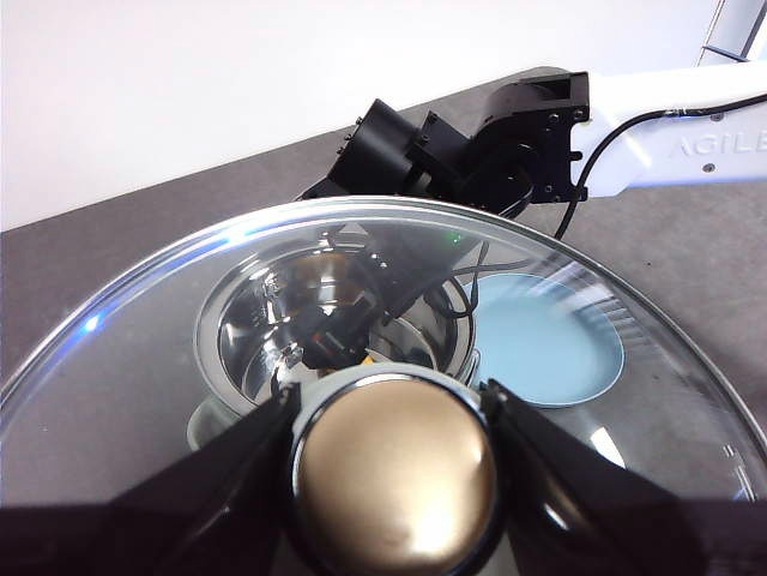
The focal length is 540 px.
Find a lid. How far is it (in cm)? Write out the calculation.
Pixel: (73, 396)
Endpoints: (35, 352), (696, 346)
Span in the image = sqrt((696 - 35)^2 + (352 - 346)^2) = 661 px
True span ≈ 20.1 cm
Distance = focal length * true span / span in the image = 540 * 20.1 / 661 = 16.4 cm
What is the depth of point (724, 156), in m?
0.33
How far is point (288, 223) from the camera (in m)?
0.20
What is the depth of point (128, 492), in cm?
8.1
